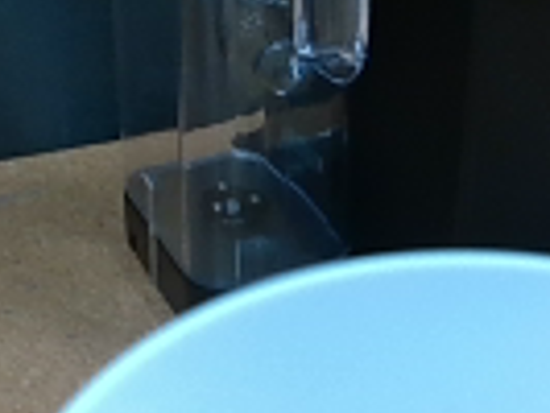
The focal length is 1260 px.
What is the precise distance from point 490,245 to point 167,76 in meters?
0.144

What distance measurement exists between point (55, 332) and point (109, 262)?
6.0 cm

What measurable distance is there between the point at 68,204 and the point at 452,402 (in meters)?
0.547

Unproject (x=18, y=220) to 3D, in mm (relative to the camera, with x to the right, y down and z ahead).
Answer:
(-129, 7, 641)

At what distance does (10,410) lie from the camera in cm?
50.8

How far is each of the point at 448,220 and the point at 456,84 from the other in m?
0.055

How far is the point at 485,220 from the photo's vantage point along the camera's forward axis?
0.479 m

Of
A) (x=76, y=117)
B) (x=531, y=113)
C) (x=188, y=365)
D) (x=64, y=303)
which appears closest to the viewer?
(x=188, y=365)

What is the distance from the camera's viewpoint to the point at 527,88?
1.497ft

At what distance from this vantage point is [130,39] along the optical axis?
547 millimetres

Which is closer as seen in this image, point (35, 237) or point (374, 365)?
point (374, 365)

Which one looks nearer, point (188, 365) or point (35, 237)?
point (188, 365)

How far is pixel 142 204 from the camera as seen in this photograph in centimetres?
58.1

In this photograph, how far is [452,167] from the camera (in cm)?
46.9

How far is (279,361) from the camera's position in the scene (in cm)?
11.5

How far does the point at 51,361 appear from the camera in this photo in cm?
53.6

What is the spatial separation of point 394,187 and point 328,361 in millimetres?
399

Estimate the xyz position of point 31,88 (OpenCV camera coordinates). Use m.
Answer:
(-0.133, -0.064, 0.691)

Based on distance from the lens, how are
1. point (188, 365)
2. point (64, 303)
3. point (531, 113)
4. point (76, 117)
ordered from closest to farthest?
point (188, 365)
point (531, 113)
point (64, 303)
point (76, 117)

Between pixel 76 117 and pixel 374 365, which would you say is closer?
pixel 374 365

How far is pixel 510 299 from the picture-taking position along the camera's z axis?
116mm

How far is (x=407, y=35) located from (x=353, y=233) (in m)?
0.107

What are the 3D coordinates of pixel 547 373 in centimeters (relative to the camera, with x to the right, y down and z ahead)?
(2.6, 1.6, 11.9)
